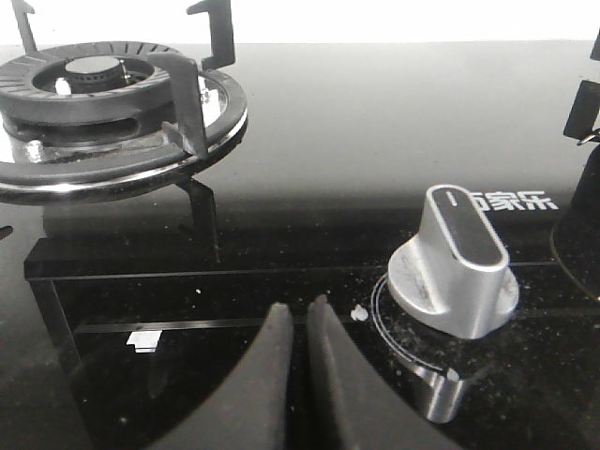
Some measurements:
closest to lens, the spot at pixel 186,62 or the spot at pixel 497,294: spot at pixel 497,294
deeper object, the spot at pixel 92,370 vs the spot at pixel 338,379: spot at pixel 92,370
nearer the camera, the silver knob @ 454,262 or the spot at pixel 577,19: silver knob @ 454,262
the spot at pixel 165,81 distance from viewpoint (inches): 11.2
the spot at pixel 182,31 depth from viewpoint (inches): 22.7
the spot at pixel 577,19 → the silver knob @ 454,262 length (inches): 23.5
